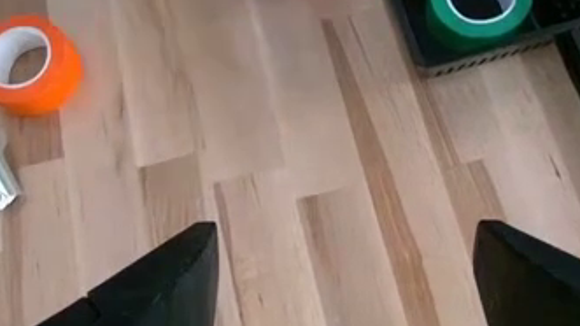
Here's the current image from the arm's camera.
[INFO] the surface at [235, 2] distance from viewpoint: 38 cm.
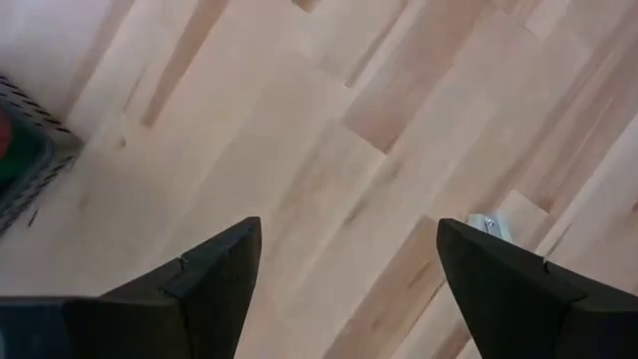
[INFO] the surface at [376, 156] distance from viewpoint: 21 cm.
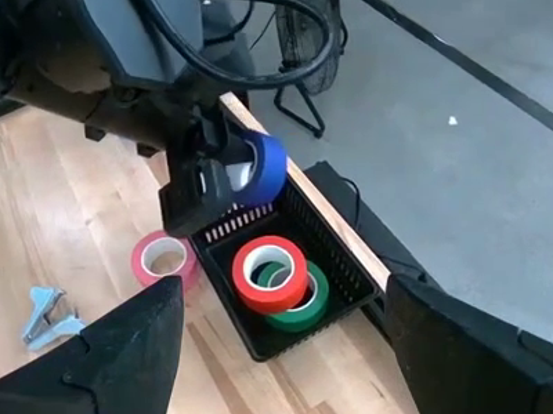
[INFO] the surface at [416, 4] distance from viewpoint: 223 cm.
